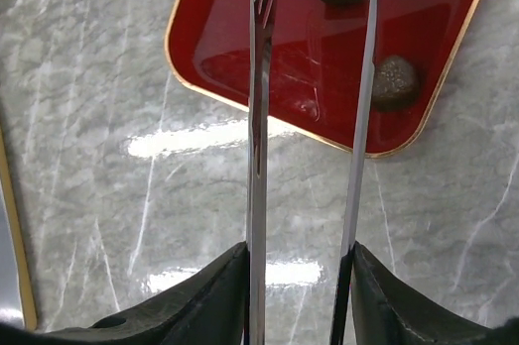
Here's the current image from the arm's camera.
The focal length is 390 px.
Prompt: To tow the red tray at (426, 4) toward the nearer side edge of the picture, do you pull it right?
Response: Yes

Prompt: Which way should a virtual pan shift the view, right or left, so that the red tray at (426, 4) drifts toward the centre?
Response: Right

